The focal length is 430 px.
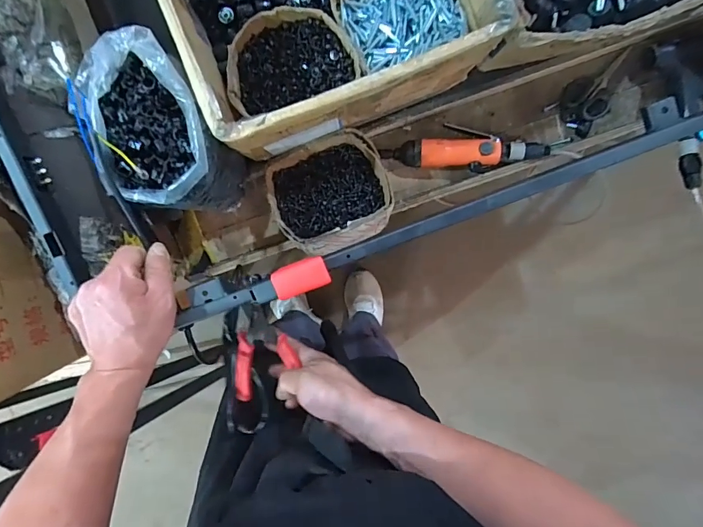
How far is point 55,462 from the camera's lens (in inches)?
12.85

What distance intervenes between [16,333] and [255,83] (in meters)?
0.434

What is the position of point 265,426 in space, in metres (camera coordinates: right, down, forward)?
(-0.111, 0.209, 0.544)

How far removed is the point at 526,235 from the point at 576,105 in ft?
2.325

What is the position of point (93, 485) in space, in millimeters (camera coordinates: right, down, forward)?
(-205, 176, 331)

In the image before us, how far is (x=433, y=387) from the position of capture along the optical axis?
1348 mm

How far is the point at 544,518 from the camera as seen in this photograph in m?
0.359

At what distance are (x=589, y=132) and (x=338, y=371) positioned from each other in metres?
0.535

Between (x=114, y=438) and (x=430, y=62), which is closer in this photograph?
(x=114, y=438)

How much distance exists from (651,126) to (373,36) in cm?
33.9

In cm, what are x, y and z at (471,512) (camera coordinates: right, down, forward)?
(10.8, 22.5, 39.2)

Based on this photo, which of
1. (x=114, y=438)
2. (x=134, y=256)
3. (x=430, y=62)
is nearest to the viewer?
(x=114, y=438)

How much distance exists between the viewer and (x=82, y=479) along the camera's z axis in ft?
1.067

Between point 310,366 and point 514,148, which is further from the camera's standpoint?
point 514,148

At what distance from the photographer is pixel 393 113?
616mm

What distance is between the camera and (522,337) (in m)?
1.469

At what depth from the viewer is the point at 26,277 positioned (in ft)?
1.747

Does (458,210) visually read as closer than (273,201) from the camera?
Yes

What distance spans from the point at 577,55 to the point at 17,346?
826mm

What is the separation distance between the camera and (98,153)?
46.6 centimetres

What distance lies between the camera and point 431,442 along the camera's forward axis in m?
0.420

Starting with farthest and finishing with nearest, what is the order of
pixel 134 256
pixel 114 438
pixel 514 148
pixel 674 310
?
pixel 674 310 → pixel 514 148 → pixel 134 256 → pixel 114 438

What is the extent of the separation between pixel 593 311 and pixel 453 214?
108.1 cm
